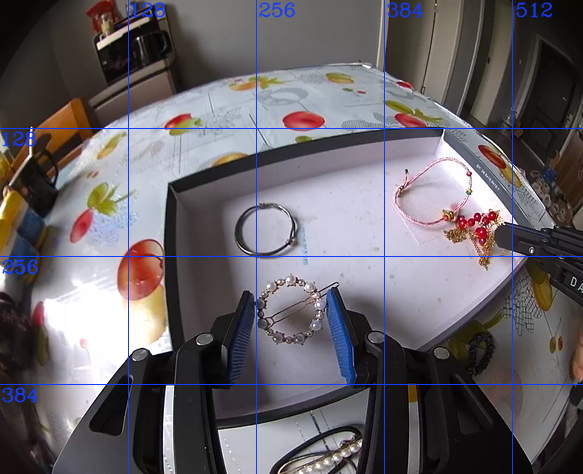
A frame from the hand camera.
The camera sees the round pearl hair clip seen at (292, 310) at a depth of 132 millimetres.
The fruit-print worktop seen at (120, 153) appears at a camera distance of 281 millimetres.
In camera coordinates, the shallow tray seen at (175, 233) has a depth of 145 millimetres.
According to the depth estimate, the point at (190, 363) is 60 millimetres from the camera.
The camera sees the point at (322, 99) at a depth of 310 millimetres.
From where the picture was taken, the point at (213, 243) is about 170 millimetres away.
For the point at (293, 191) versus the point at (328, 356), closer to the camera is the point at (328, 356).
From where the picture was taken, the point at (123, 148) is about 287 millimetres away.
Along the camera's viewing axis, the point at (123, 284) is 156 millimetres out.
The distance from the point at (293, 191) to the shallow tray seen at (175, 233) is 105 millimetres.
